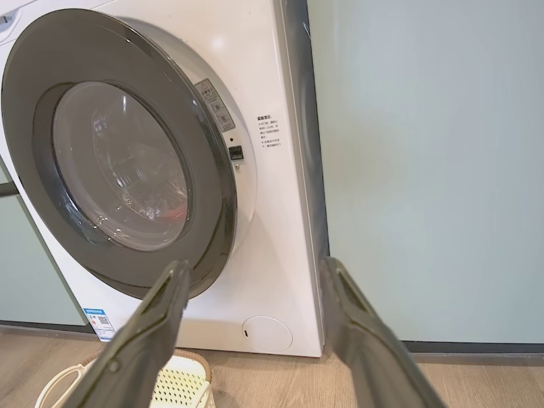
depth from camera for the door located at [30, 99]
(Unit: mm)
The depth is 553 millimetres.
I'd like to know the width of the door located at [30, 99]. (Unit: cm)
51.5 centimetres or so.
